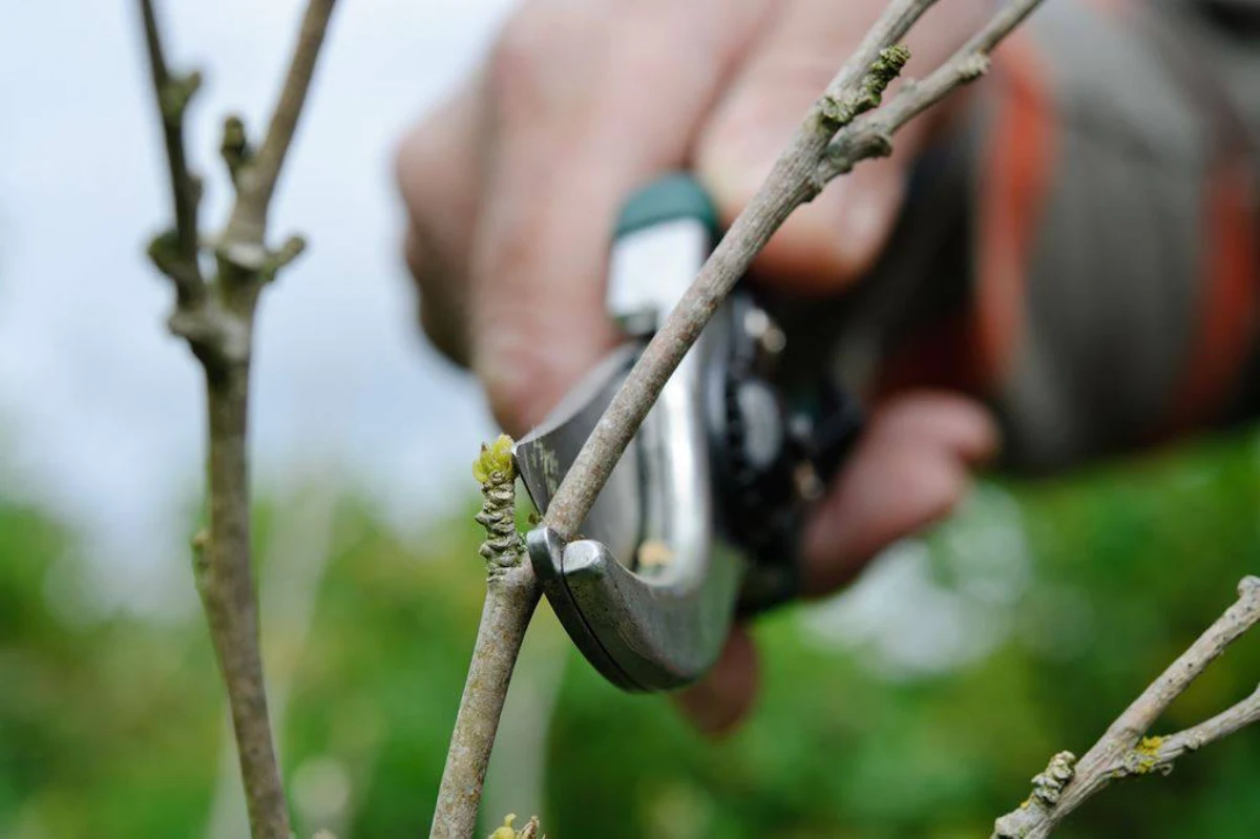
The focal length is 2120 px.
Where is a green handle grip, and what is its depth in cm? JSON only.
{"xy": [668, 204], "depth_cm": 37.5}
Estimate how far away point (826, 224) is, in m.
0.397
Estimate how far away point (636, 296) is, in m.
0.356
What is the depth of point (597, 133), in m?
0.416
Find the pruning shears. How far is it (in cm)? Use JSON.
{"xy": [683, 465], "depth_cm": 31.7}
